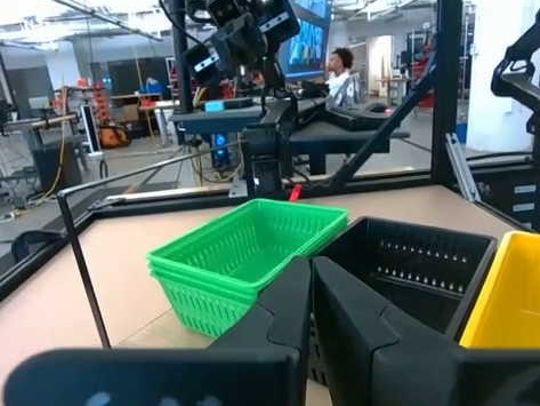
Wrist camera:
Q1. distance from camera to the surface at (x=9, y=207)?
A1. 122.3 in

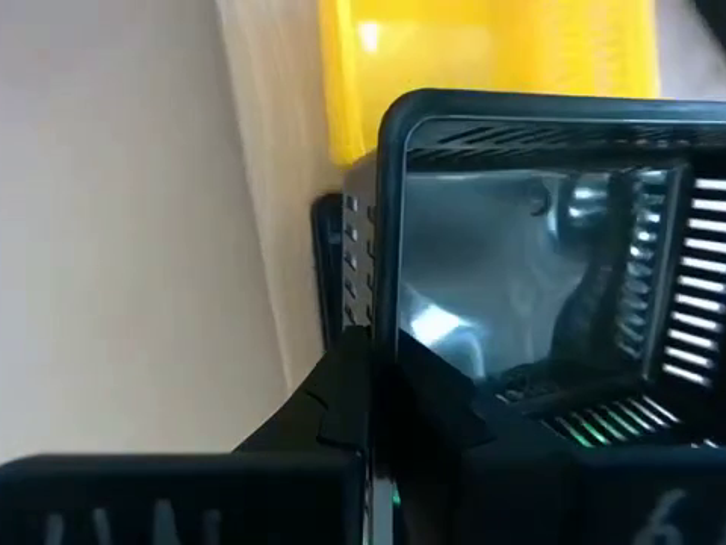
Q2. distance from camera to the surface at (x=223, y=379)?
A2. 10.6 in

